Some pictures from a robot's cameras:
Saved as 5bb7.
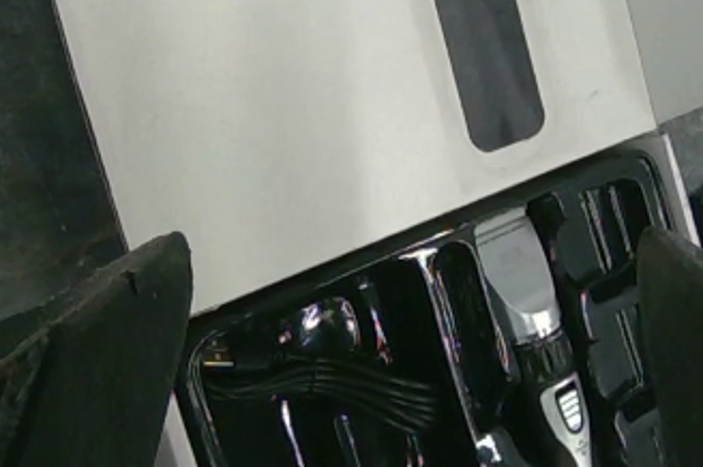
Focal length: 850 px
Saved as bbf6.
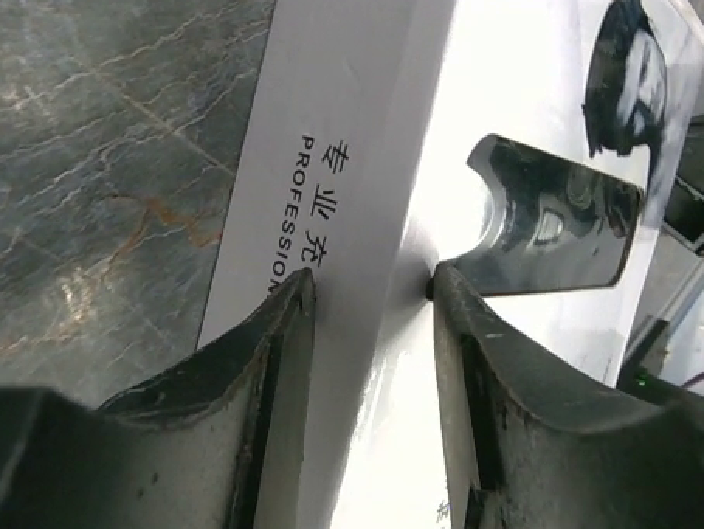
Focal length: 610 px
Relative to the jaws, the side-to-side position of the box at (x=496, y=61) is 3.1 centimeters right.
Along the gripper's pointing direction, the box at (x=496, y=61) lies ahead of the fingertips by 4.7 centimeters.
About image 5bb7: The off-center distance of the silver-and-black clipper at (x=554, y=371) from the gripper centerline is 6.1 centimeters right.
